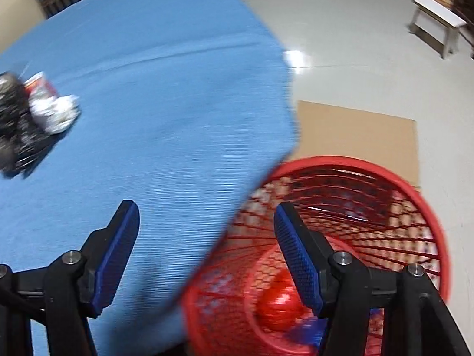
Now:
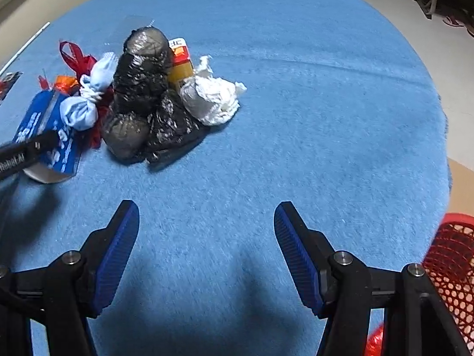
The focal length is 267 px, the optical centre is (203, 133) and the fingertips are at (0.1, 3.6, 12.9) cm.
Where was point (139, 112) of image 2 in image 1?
[6, 136]
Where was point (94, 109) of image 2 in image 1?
out of view
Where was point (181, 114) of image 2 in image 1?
[33, 130]
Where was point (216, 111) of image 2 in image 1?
[55, 121]
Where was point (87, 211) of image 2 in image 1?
out of view
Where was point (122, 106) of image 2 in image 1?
out of view
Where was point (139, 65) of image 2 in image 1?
out of view
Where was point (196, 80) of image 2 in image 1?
[33, 102]
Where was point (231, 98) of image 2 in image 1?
[68, 108]
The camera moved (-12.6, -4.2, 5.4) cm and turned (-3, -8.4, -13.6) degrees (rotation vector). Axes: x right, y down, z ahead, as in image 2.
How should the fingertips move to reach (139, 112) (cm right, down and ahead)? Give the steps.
Same point in image 1: (6, 136)
Lens distortion: too large to triangulate
Depth by eye ≈ 21.8 cm
Right of the camera ≈ -5.4 cm
Down from the camera ≈ -1.8 cm
From the fingertips = (right, down, depth) - fingertips = (-5.4, -1.8, 21.8) - (0.1, 3.6, 12.9) = (-5.5, -5.4, 8.9) cm
Between the fingers? no
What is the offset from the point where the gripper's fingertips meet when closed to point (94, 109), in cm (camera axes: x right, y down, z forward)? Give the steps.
Same point in image 1: out of view, so can't triangulate
Depth by eye ≈ 23.8 cm
Right of the camera ≈ -10.4 cm
Down from the camera ≈ -2.3 cm
From the fingertips = (right, down, depth) - fingertips = (-10.4, -2.3, 23.8) - (0.1, 3.6, 12.9) = (-10.5, -5.9, 10.9) cm
Between the fingers? no
